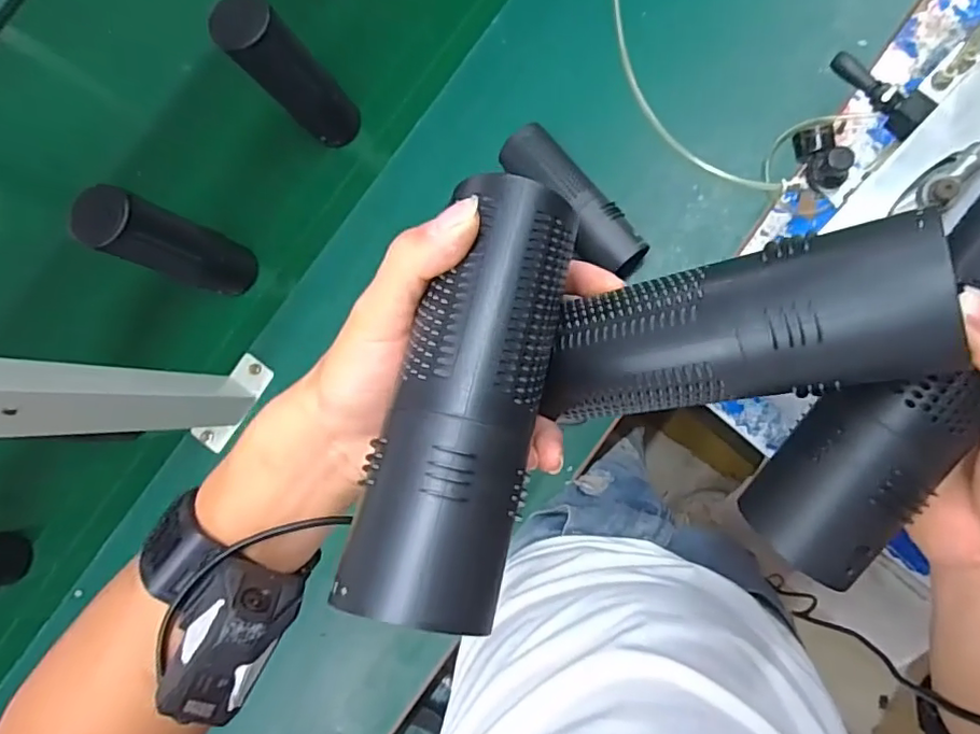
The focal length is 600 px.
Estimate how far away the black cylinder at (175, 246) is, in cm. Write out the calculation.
Opposite edges: (70, 206), (258, 276)
Actual size ≈ 18.9 cm
Size in the image = √((258 − 70)² + (276 − 206)²) = 201 px
Depth = focal length × actual size / size in the image = 600 × 18.9 / 201 = 56.4 cm
